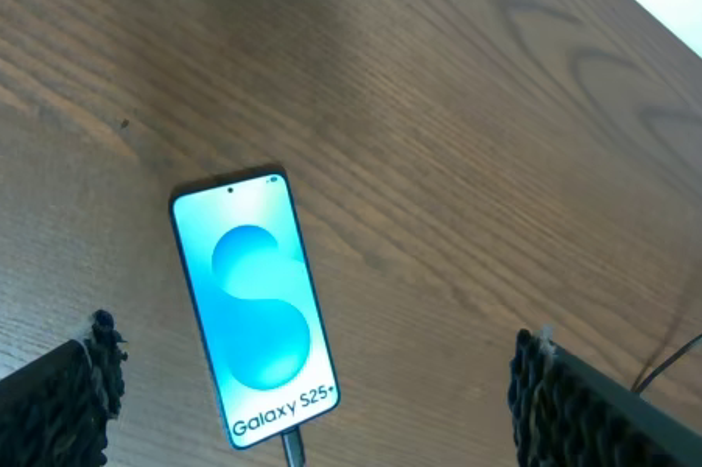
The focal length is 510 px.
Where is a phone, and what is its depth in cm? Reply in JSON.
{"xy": [234, 218], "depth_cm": 30.3}
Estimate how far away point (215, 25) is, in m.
0.318
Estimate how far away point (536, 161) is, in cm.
42.2
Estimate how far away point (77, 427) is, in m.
0.088
